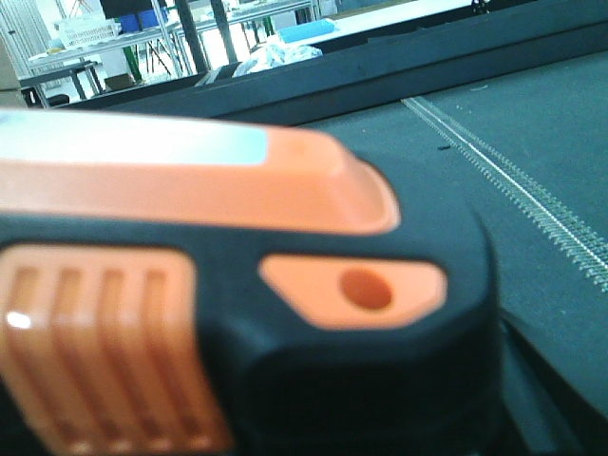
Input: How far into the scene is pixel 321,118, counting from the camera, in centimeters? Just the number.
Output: 69.1
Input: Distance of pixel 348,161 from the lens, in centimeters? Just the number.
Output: 7.7
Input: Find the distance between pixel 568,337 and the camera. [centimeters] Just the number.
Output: 24.4
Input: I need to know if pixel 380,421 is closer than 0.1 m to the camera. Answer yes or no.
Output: Yes
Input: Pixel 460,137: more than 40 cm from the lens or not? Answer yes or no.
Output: Yes
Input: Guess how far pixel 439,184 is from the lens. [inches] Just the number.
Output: 3.2
